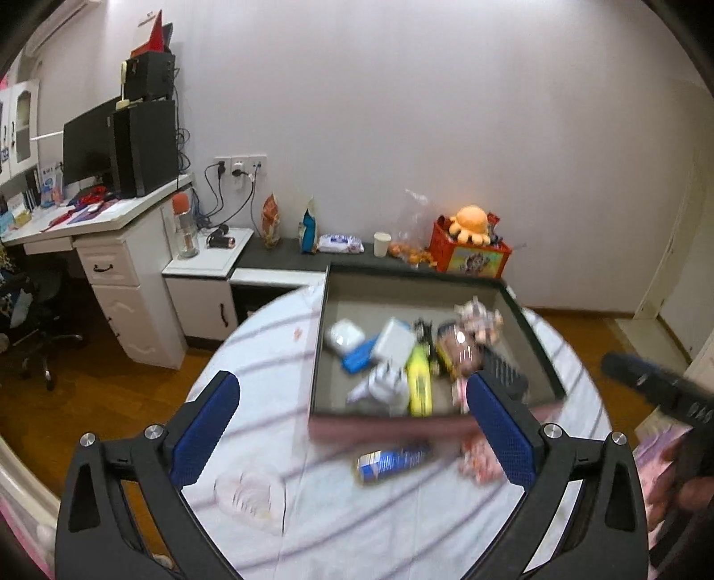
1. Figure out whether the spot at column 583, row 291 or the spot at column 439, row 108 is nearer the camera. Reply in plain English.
Should be the spot at column 439, row 108.
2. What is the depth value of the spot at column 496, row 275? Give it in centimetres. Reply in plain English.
Estimated at 113.1 centimeters.
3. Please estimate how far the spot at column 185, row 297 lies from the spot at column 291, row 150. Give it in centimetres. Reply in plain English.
I get 74.3 centimeters.
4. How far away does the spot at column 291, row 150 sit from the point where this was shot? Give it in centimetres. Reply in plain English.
Depth: 101.6 centimeters.
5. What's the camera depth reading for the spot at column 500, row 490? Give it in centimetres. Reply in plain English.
I'd say 19.2 centimeters.
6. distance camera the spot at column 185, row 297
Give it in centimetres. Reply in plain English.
The camera is 96.9 centimeters from the spot at column 185, row 297.
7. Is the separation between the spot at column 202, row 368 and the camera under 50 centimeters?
No.
